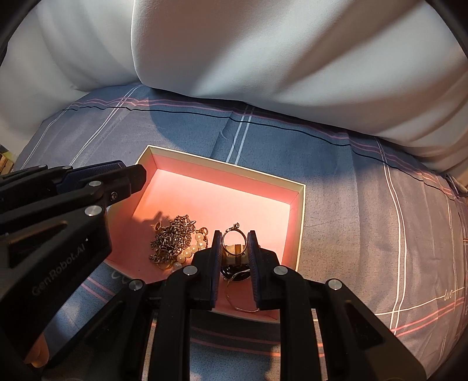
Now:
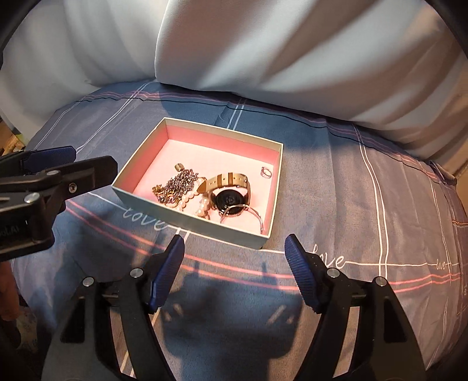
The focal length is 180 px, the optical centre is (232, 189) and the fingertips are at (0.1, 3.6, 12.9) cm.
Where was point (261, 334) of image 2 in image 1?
out of view
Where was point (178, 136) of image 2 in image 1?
[169, 167]
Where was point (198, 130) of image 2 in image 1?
[193, 163]
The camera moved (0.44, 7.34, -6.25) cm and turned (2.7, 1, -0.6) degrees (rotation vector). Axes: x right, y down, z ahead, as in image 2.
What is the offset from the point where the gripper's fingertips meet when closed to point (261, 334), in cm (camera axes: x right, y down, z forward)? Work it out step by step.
Same point in image 1: out of view, so can't triangulate
Estimated depth ≈ 14.9 cm
Right of the camera ≈ 3.2 cm
Down from the camera ≈ 15.9 cm
Offset = (right, down, depth) − fingertips = (3.2, 15.9, 14.9) − (0.1, 3.6, 12.9) = (3.1, 12.3, 2.0) cm
Would the fingertips close on that exact spot? no
